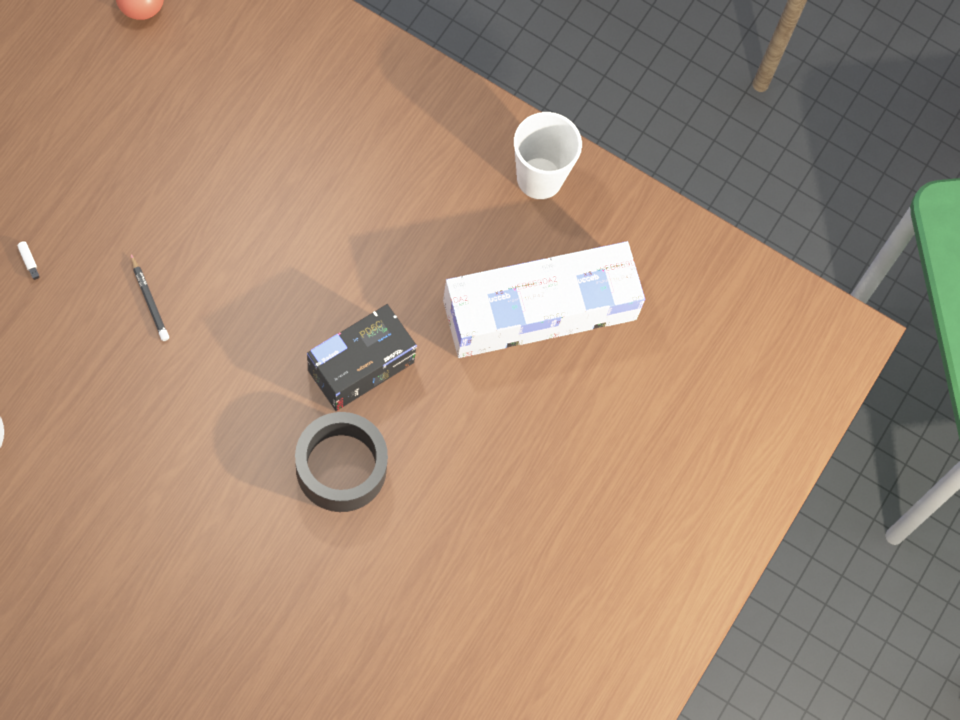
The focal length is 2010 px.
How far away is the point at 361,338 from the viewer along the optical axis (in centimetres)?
220.8

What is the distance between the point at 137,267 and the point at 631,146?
4.260 ft

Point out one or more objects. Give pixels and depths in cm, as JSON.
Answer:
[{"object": "box", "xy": [542, 299], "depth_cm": 223.3}]

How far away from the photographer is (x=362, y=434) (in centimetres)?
220.6

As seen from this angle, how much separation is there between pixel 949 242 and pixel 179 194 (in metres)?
1.14

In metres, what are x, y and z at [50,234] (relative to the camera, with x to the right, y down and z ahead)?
(-0.489, -0.143, 2.290)

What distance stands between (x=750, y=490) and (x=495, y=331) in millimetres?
337

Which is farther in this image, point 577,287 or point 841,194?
point 841,194

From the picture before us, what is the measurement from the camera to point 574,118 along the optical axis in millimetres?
3385

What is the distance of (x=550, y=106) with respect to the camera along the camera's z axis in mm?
3389

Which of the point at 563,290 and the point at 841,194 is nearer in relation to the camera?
the point at 563,290

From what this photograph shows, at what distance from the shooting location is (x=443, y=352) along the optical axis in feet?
7.47

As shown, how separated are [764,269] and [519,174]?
30.6 centimetres

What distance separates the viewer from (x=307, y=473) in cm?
216.8

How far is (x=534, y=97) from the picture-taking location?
11.130 ft

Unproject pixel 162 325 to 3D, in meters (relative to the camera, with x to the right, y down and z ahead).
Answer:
(-0.356, -0.039, 2.254)

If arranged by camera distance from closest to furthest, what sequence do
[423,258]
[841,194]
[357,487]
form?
[357,487]
[423,258]
[841,194]

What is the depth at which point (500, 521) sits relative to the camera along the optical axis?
7.267 feet
